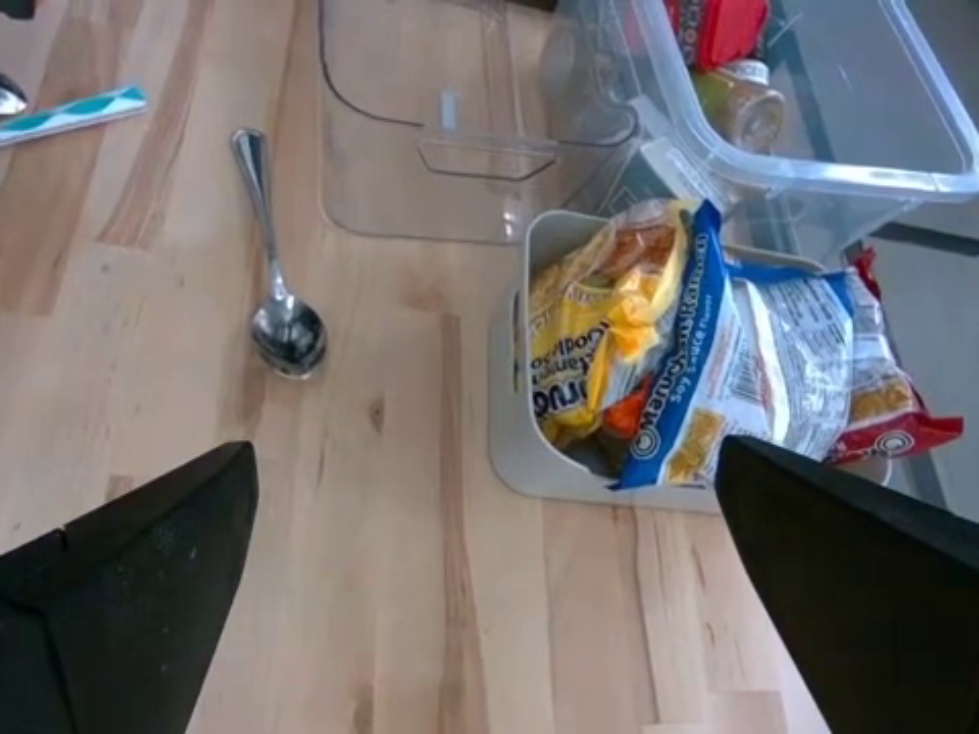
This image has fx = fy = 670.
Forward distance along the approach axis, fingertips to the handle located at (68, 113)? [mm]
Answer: 312
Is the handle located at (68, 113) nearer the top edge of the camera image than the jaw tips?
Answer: yes
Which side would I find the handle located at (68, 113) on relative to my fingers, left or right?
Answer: left
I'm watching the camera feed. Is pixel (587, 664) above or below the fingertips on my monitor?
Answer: below
